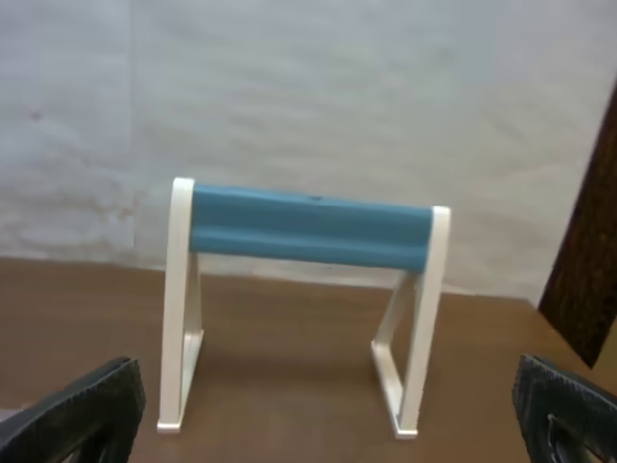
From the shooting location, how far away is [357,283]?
0.838 meters

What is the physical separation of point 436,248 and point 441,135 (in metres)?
0.340

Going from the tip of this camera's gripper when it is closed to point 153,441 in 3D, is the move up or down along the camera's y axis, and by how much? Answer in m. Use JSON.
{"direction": "down", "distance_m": 0.206}

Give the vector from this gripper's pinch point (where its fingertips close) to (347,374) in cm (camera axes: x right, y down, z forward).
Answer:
(5.3, 17.8, 51.2)

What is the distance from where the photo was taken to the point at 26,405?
50.0 centimetres

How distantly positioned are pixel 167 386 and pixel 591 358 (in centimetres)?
99.9

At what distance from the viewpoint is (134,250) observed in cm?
77.6

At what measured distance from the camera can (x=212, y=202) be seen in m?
0.443

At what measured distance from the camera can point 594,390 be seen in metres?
0.074

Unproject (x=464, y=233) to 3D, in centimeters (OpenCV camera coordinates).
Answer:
(30.7, 0.4, 81.4)

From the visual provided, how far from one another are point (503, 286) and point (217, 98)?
0.672 metres

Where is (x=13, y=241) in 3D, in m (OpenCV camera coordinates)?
(-0.513, 0.017, 0.754)

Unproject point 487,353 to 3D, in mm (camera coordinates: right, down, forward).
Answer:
(304, 206, 697)

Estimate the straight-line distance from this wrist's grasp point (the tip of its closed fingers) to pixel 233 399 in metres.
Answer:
0.495

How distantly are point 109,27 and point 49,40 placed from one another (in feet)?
0.295

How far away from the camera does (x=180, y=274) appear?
448mm

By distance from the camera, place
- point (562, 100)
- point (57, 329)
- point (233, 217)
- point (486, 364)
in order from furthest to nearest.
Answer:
point (562, 100) > point (486, 364) > point (57, 329) > point (233, 217)

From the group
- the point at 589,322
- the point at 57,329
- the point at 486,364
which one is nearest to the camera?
the point at 57,329

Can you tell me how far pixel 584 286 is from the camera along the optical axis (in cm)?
90.8

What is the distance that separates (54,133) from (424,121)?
1.993ft

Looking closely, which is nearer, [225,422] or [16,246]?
[225,422]

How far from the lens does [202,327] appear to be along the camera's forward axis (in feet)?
2.179

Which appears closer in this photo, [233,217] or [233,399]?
[233,217]

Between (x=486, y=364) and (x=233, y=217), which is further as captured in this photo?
(x=486, y=364)

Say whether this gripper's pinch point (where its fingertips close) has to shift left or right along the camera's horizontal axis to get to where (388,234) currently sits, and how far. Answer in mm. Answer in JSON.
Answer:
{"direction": "right", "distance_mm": 85}

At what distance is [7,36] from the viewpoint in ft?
2.071

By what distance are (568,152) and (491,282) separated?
0.960 feet
